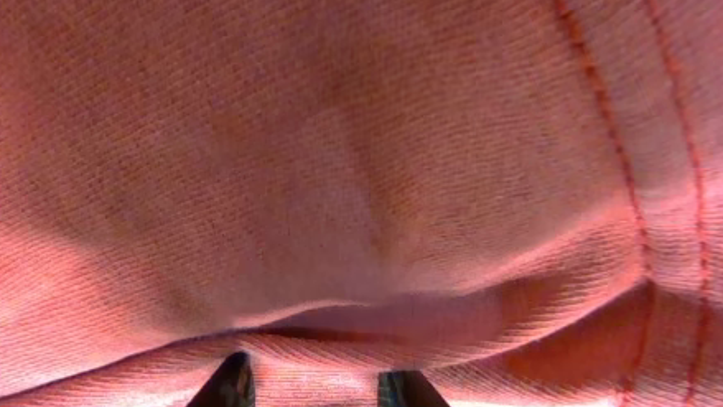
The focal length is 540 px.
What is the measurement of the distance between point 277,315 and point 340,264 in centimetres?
1.6

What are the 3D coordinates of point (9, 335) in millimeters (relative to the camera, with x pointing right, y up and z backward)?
(-62, -23, -88)

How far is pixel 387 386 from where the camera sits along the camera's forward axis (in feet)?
0.276

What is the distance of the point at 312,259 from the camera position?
0.086 m

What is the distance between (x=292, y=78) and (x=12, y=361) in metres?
0.073

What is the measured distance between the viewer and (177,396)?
10.0 centimetres

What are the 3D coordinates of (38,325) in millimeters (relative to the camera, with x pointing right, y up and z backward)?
(-56, -21, -88)

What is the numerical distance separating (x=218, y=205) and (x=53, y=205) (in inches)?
1.00

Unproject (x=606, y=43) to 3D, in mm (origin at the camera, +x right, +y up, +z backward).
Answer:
(32, 21, -74)

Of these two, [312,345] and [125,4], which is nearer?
[125,4]

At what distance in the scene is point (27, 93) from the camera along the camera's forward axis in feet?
0.234

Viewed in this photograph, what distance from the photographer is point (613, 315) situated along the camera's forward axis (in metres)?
0.097

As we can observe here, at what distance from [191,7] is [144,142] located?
0.82 inches

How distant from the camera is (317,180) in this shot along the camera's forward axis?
0.262 feet

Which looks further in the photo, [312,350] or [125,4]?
[312,350]

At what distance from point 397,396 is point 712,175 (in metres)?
0.056

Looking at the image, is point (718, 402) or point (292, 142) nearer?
point (292, 142)

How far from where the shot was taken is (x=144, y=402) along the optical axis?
0.100m

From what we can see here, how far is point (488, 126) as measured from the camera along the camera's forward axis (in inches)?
2.98

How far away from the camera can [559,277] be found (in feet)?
0.297
